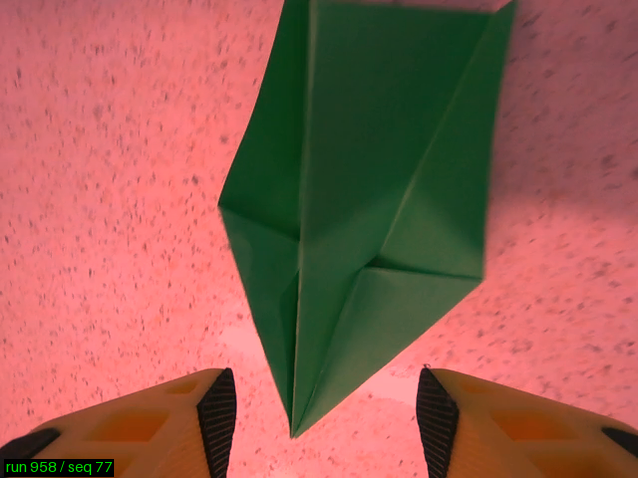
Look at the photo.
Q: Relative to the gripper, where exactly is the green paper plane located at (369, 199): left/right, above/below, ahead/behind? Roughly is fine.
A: 1 inch right, then 1 inch up, then 3 inches forward
